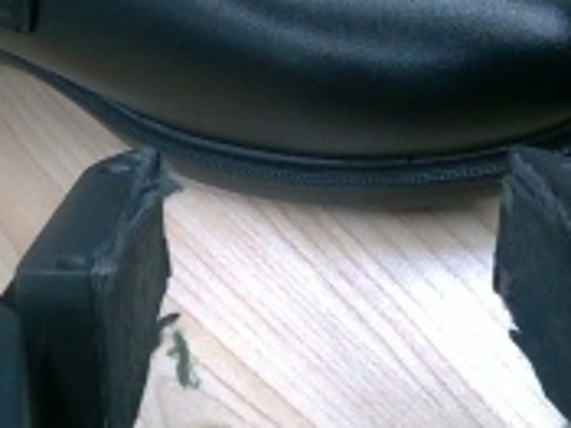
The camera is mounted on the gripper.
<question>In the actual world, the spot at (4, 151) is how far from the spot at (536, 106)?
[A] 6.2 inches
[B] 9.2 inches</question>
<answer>[A] 6.2 inches</answer>
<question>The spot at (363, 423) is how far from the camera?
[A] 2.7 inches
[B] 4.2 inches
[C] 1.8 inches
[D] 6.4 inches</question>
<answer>[D] 6.4 inches</answer>
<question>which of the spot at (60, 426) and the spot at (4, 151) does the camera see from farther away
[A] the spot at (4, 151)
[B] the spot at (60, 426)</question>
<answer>[A] the spot at (4, 151)</answer>
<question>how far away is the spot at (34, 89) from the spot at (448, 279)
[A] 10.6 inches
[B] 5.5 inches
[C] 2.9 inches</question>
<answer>[B] 5.5 inches</answer>
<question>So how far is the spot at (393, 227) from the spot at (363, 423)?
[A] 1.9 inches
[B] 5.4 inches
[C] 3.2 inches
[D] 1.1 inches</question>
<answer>[A] 1.9 inches</answer>
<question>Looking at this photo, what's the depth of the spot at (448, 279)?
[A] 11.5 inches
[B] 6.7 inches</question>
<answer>[B] 6.7 inches</answer>
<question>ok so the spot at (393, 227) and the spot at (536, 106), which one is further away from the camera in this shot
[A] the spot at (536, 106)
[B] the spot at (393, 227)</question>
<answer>[B] the spot at (393, 227)</answer>
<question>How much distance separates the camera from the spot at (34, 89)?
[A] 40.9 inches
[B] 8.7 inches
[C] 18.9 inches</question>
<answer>[B] 8.7 inches</answer>
